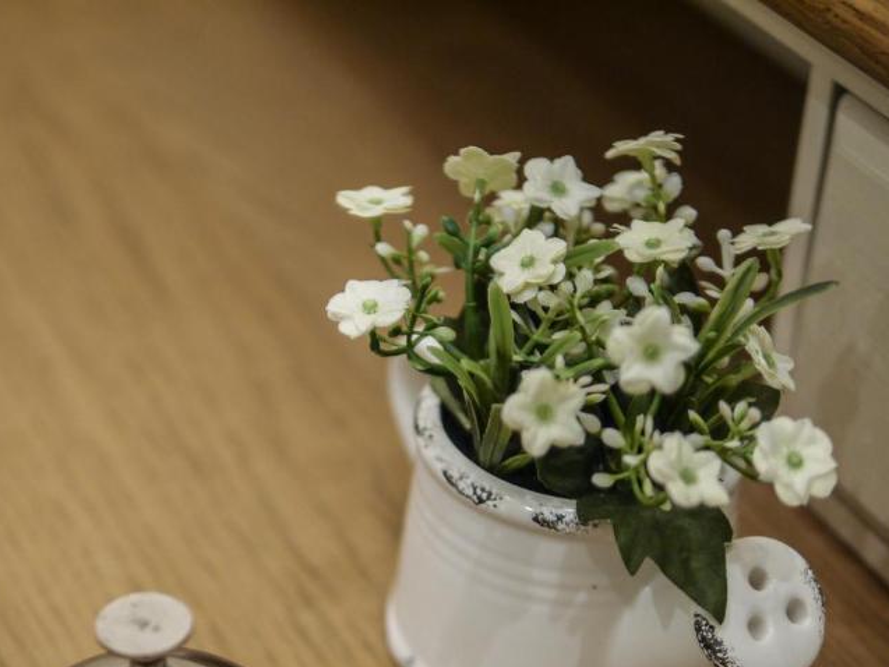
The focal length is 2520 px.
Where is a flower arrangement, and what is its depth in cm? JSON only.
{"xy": [602, 345], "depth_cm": 57.0}
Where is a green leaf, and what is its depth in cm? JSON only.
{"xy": [669, 543], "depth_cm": 56.4}
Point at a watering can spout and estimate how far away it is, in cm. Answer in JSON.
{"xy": [729, 645], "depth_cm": 57.3}
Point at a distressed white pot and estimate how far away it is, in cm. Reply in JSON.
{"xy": [571, 611], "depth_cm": 59.4}
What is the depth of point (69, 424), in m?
0.736
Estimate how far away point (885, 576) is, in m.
0.678
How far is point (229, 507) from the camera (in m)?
0.706
